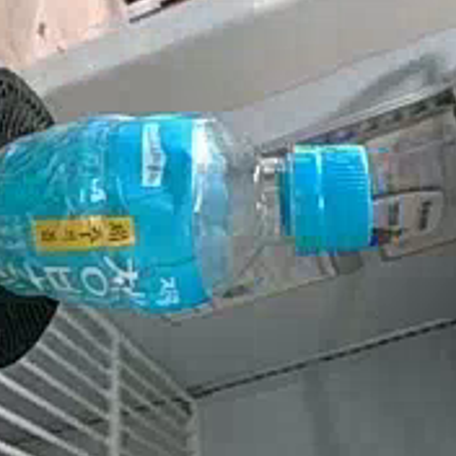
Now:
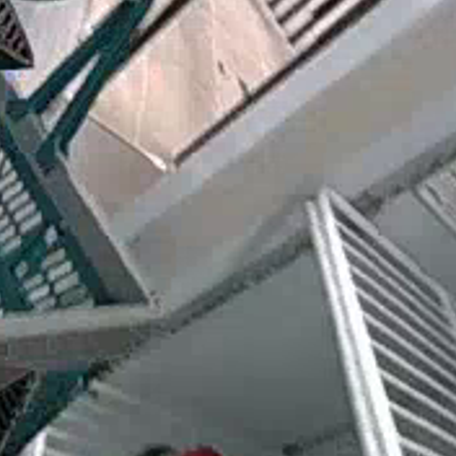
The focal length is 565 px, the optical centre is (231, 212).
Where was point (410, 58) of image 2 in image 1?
[85, 107]
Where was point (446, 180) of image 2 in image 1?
hidden
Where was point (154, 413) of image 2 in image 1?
out of view
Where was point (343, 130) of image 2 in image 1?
hidden
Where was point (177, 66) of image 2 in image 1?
out of view
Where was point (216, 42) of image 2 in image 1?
out of view
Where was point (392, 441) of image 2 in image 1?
out of view
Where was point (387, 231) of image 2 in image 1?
hidden
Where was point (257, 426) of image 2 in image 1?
out of view
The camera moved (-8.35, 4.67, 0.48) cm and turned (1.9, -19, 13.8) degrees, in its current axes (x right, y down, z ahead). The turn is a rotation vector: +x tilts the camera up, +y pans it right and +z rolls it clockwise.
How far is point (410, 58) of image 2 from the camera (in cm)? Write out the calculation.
In image 1: (85, 107)
Lens distortion: small
Corrected for the turn = (85, 107) rotated by (-1.9, 19, -13.8) degrees = (256, 144)
Disparity in x = 256 - 410 = -154 px
Pixels from centre = 256 - 231 = 25 px
Depth = (focal length × move right - pixels from centre × move ahead) / disparity = (565 × (-8.35) - 25 × 0.48) / (-154) = (-4717.75 - 12) / (-154) = -4729.75 / (-154) = 30.7 cm
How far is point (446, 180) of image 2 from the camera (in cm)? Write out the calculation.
In image 1: hidden, so can't triangulate
Depth ≈ 36.8 cm
